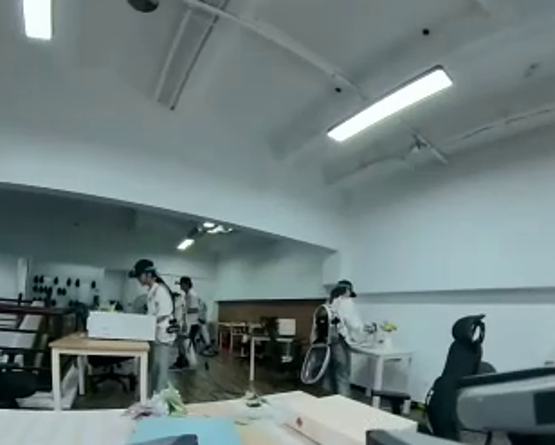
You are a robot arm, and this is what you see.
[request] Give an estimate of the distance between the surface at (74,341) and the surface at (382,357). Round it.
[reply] 2.9 m
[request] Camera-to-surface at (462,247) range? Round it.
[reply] 2.6 m
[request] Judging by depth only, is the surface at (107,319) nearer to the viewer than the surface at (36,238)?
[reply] yes
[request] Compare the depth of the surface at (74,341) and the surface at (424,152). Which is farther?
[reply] the surface at (424,152)
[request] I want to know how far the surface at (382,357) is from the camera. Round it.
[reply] 2.4 m
